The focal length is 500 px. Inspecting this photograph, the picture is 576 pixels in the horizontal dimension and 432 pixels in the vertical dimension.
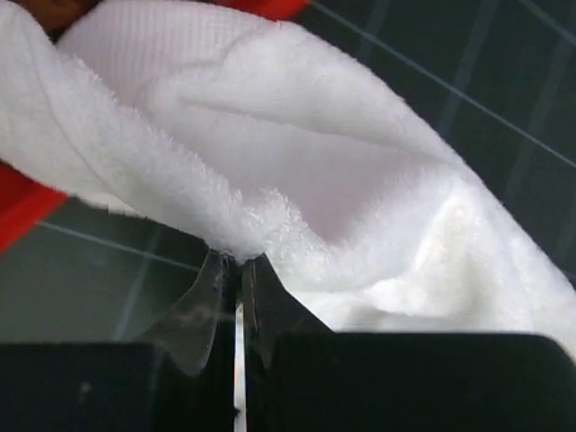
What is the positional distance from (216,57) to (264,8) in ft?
0.267

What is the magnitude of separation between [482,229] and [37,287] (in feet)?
0.871

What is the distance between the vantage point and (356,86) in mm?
212

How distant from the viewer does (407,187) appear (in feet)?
0.647

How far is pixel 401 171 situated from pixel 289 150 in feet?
0.149

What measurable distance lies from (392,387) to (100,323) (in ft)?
1.103

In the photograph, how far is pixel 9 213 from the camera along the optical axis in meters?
0.226

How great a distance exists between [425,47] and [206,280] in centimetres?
37.0

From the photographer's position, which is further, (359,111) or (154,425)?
(359,111)

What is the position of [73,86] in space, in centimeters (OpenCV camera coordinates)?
(-6.3, -3.8, 13.9)

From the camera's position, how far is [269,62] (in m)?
0.203

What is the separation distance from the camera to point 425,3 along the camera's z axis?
41.0 centimetres

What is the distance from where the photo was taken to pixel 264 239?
15.0 centimetres

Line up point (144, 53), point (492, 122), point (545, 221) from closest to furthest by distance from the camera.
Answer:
point (144, 53), point (492, 122), point (545, 221)

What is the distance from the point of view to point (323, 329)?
0.085 metres

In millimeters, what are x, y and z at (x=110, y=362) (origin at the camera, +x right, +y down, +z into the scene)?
(-12, 10, 32)

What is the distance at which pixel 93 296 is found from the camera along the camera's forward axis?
1.078 feet

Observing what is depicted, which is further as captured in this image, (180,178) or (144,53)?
(144,53)

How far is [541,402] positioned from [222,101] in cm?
18.6

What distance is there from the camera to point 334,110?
210 mm

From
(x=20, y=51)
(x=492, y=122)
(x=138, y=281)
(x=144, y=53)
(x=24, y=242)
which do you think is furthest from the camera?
(x=492, y=122)

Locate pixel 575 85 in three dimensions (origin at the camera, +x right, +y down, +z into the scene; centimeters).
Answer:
(28.8, -13.2, 51.1)
